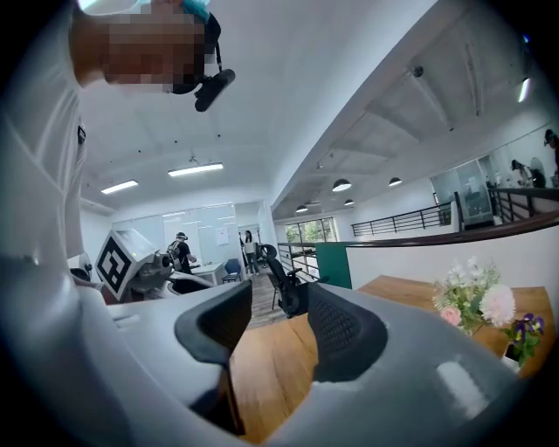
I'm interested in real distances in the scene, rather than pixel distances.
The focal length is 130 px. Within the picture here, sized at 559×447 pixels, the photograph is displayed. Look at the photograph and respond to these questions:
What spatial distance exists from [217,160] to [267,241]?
2788 millimetres

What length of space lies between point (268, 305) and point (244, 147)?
361.5cm

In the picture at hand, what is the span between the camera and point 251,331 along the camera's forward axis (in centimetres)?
51.4

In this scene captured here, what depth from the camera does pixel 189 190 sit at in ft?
10.878

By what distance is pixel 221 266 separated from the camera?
3.156 m

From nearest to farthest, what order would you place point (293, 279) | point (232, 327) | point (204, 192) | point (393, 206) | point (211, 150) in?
point (232, 327) < point (293, 279) < point (211, 150) < point (204, 192) < point (393, 206)

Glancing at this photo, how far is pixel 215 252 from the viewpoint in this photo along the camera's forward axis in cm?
332.3

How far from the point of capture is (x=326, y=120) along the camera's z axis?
1.120 m

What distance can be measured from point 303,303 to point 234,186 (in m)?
3.402

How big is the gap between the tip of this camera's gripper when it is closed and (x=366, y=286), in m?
0.880

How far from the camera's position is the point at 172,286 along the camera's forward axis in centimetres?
15.5

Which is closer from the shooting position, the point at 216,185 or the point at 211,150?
the point at 211,150

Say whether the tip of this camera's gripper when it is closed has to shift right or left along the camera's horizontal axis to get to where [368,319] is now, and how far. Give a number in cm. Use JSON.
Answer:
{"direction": "right", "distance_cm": 4.9}

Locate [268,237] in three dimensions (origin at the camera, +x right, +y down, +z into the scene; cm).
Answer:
(-33.7, 57.7, 394.5)

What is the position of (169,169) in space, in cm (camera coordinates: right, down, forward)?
(-328.5, -145.5, 312.5)

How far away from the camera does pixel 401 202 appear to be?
4.048 metres

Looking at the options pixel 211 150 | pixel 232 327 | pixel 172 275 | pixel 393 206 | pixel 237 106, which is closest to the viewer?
pixel 232 327

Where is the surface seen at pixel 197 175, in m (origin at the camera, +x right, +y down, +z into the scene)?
(-2.386, -1.250, 3.408)

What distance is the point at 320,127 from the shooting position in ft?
4.026

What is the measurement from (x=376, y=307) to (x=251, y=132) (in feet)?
11.364

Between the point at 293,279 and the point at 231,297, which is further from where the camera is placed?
the point at 293,279

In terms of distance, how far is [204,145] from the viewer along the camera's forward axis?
277.8cm

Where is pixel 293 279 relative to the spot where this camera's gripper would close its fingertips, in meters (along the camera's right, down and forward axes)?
(0.185, 0.765, 1.565)

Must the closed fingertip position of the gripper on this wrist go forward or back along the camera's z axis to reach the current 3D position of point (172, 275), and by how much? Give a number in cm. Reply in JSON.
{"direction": "forward", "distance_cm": 7.0}

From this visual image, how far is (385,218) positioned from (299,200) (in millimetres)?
3894

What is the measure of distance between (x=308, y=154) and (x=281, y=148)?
1.074m

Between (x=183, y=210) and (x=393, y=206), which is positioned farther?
(x=393, y=206)
